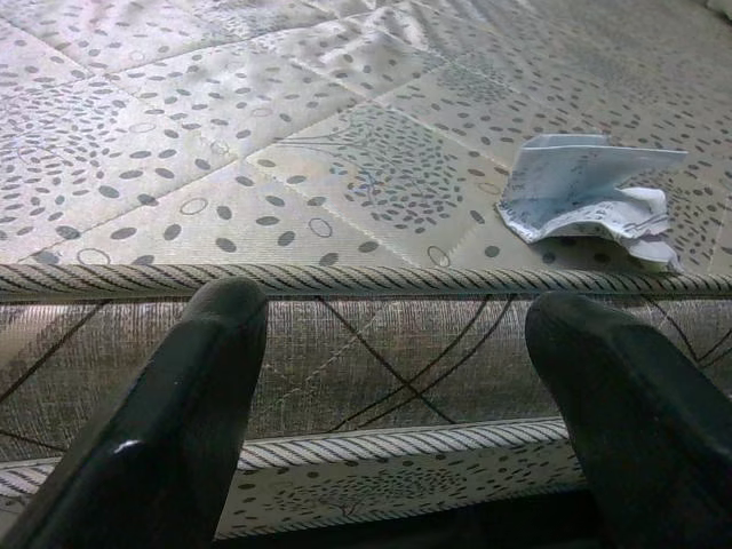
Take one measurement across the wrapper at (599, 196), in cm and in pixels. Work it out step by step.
Real size ~ 7.5 cm
Endpoints: (510, 179), (667, 209)
Size in pixels = sqrt((667 - 510)**2 + (209 - 179)**2) = 160 px
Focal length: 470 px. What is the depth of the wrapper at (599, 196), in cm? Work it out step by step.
Depth = focal length * real size / size in pixels = 470 * 7.5 / 160 = 22.0 cm
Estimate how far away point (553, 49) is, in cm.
41.4
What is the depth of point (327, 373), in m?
0.174
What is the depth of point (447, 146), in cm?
25.6
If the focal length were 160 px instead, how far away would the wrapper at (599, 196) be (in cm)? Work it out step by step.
Depth = focal length * real size / size in pixels = 160 * 7.5 / 160 = 7.5 cm
